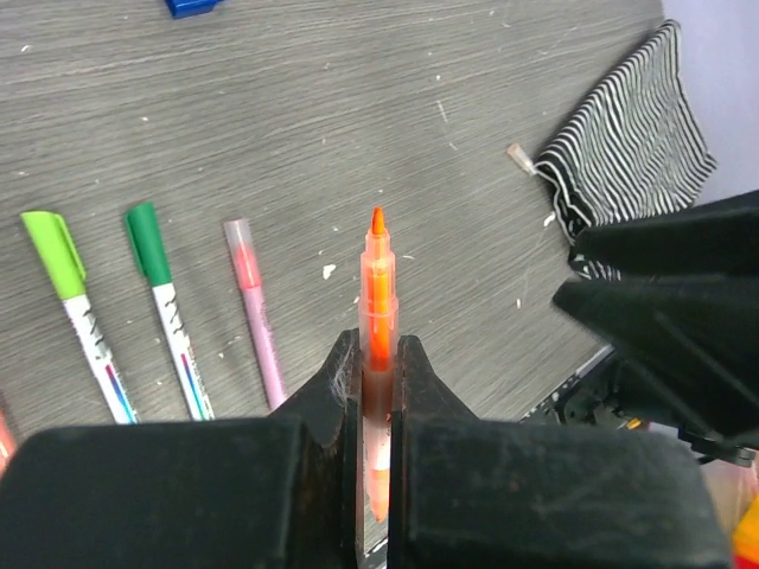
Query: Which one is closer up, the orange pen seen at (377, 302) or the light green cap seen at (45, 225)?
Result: The nearer one is the orange pen.
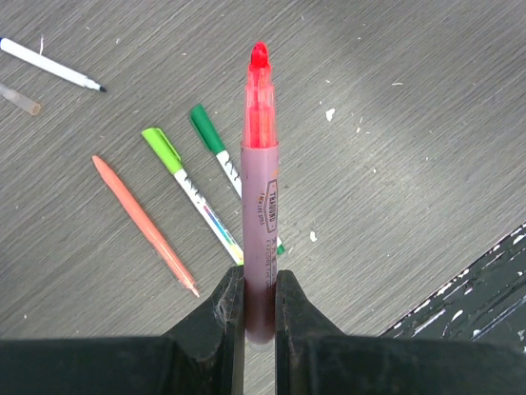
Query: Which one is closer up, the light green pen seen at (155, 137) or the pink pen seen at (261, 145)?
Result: The nearer one is the pink pen.
